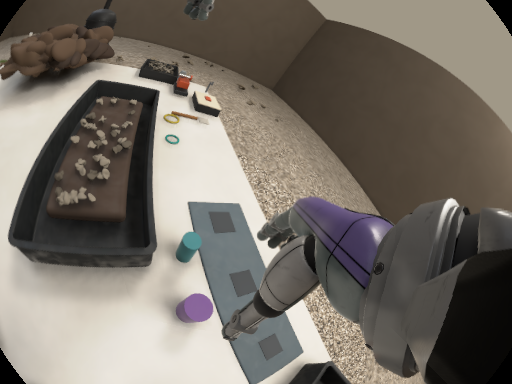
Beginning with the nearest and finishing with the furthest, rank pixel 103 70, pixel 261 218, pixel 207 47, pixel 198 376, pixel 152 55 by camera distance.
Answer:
pixel 198 376 → pixel 261 218 → pixel 103 70 → pixel 152 55 → pixel 207 47

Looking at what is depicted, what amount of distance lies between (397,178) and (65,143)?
274.8 centimetres

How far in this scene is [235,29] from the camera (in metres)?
2.27

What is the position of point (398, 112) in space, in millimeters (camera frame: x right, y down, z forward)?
(1857, -1036, 1676)

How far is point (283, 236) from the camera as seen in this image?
8.00 inches

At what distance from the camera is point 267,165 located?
1.00 metres

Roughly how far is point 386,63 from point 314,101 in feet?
4.73

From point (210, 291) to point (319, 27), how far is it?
4.56 meters

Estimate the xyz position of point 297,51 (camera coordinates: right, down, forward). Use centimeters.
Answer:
(88.4, -299.3, 296.4)

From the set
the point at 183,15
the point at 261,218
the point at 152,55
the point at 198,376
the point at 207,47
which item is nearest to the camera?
the point at 198,376

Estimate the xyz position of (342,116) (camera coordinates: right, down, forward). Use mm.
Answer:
(1308, -1142, 2353)

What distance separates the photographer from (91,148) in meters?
0.36

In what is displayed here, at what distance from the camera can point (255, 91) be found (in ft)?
8.03

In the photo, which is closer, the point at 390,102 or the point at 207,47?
the point at 390,102

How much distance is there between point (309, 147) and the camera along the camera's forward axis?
181.6cm

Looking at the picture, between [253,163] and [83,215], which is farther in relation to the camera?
[253,163]

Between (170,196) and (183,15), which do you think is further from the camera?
(183,15)

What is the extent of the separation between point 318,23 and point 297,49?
0.83m

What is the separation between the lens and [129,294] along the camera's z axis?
27.7 centimetres

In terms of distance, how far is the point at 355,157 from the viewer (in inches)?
86.83

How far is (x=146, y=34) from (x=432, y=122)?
4.30m

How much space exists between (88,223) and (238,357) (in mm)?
479

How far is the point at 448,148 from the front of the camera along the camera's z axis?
1180mm
